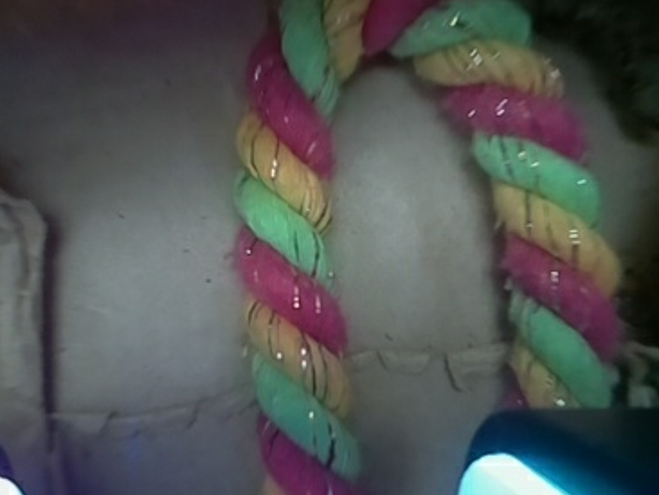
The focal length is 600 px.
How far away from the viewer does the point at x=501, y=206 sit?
110 mm.
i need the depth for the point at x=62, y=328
103 mm.
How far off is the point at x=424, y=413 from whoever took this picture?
114 mm.
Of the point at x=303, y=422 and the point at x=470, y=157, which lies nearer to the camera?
The point at x=303, y=422.
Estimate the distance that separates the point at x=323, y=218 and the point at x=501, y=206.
32 mm.
